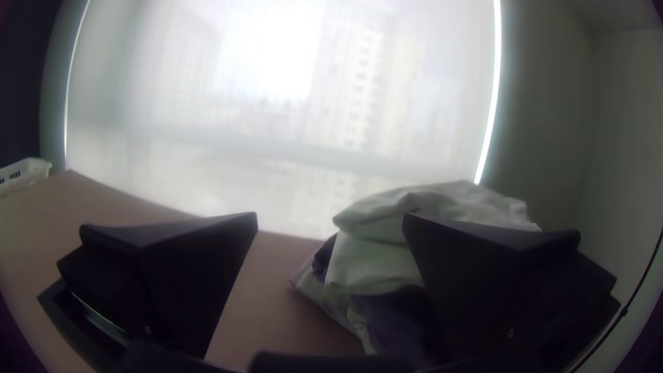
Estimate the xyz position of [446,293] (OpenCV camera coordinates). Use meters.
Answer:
(0.040, 0.047, 0.066)

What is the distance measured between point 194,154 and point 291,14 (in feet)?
1.730

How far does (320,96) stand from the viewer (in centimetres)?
65.3

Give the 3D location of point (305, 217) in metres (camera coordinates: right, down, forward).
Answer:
(-0.083, 0.187, 0.725)

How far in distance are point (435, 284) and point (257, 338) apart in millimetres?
300

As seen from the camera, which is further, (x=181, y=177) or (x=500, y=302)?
(x=181, y=177)

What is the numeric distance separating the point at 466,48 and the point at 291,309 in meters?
0.852

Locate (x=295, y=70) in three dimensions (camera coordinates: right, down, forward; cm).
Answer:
(-10.5, -24.9, 63.4)

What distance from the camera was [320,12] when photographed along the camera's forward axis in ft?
1.972

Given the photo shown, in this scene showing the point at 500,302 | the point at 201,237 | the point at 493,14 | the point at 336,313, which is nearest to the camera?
the point at 500,302

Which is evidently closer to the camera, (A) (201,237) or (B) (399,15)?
(A) (201,237)

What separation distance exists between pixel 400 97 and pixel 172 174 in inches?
30.92

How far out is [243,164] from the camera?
68.3 centimetres

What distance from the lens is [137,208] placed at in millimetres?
454

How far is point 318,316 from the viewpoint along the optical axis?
31.3 centimetres

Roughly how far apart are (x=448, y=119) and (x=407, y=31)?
0.303m

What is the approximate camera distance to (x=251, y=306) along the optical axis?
0.304 metres

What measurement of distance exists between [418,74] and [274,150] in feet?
1.593

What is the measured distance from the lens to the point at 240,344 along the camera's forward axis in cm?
22.6

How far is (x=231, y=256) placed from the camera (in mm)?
79

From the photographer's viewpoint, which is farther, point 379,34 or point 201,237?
point 379,34

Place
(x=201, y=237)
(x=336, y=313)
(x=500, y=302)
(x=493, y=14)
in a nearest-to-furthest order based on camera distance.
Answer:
1. (x=500, y=302)
2. (x=201, y=237)
3. (x=336, y=313)
4. (x=493, y=14)

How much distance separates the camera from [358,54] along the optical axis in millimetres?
633
